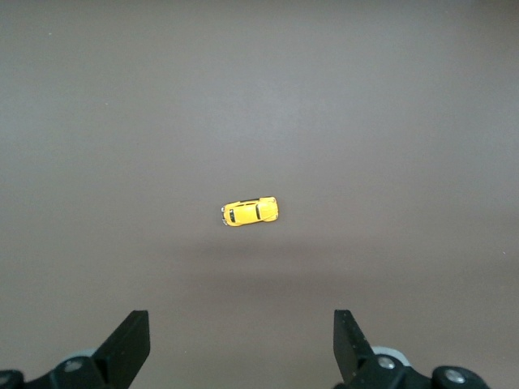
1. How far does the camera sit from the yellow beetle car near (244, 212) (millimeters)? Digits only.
596
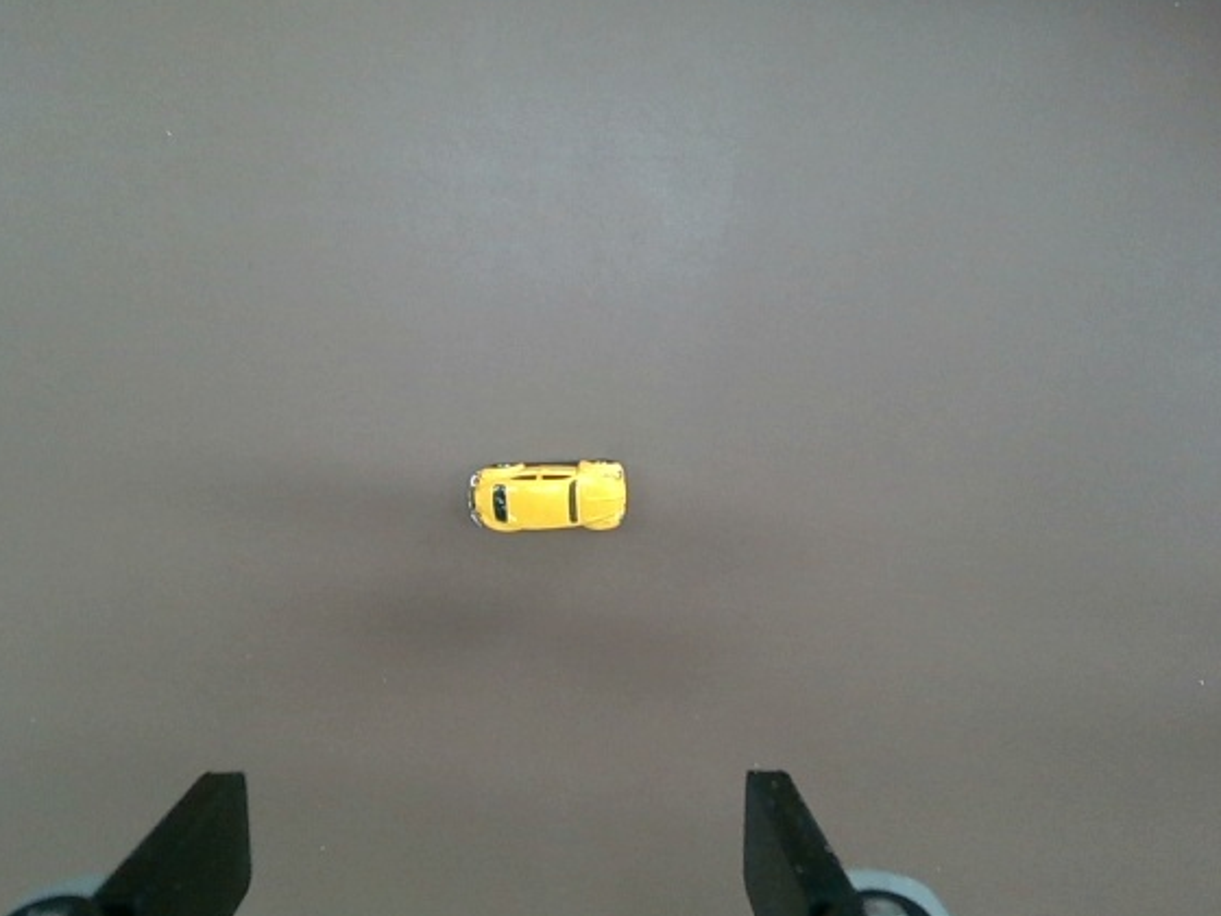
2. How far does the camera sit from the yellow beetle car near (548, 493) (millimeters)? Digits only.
572
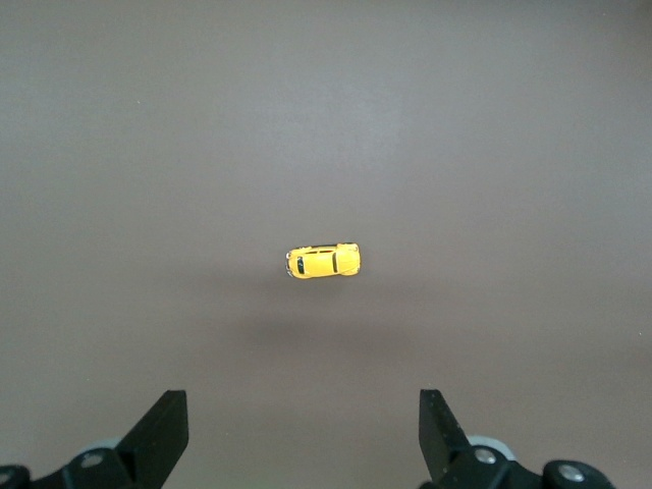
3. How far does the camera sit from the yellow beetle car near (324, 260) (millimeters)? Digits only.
568
